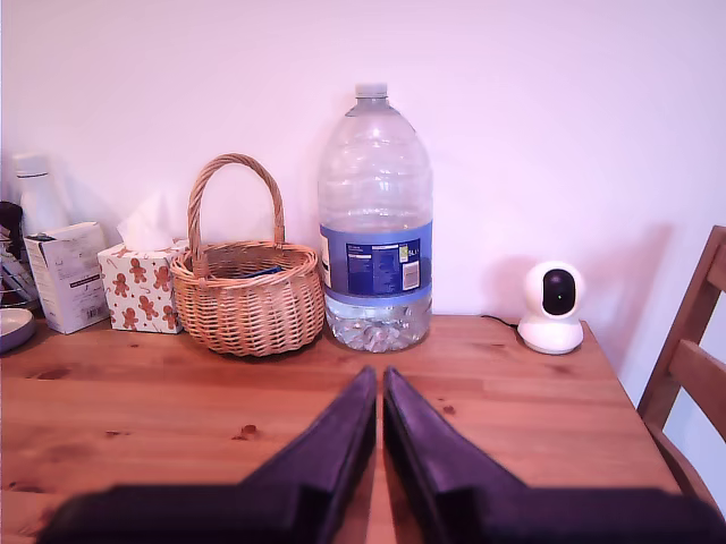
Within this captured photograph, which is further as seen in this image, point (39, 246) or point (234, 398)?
point (39, 246)

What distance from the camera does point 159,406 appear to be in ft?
1.979

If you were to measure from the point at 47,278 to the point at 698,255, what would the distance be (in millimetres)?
938

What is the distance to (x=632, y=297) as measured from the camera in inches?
29.79

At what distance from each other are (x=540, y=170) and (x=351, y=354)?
36.3 centimetres

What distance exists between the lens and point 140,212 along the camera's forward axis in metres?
0.773

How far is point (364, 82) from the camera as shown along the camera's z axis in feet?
2.288

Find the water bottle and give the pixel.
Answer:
[376,228]

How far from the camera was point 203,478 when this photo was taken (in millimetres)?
487

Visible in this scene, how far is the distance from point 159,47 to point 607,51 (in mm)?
596

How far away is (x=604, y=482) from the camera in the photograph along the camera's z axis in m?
0.464

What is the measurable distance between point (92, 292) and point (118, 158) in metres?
0.215

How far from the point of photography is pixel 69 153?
0.803m

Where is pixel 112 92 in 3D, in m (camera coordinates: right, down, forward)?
(-0.377, -0.268, 0.755)

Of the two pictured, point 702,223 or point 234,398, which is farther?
point 702,223

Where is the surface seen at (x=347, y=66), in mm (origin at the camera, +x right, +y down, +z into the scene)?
(-31, -281, 693)

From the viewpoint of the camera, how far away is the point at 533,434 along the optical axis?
530 millimetres

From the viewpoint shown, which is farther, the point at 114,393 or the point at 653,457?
the point at 114,393
